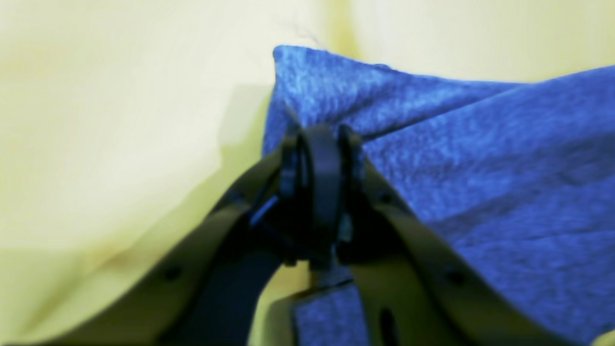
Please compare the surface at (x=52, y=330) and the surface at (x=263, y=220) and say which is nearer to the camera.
surface at (x=263, y=220)
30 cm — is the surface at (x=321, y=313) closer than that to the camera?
yes
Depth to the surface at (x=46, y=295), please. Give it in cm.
12.7
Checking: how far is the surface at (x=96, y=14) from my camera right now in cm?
12.8
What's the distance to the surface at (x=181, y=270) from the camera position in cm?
6.7
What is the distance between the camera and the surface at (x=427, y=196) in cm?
16.4
